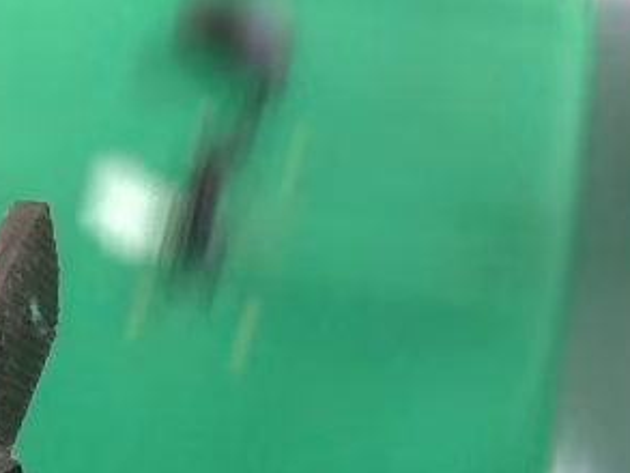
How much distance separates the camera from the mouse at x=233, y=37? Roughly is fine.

Somewhere near 50 cm.

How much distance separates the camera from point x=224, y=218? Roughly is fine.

Somewhere near 46 cm.

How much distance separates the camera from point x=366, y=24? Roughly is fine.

Somewhere near 50 cm.

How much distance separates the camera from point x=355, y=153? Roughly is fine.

Somewhere near 47 cm.

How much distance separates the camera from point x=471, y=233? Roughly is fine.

Somewhere near 45 cm.

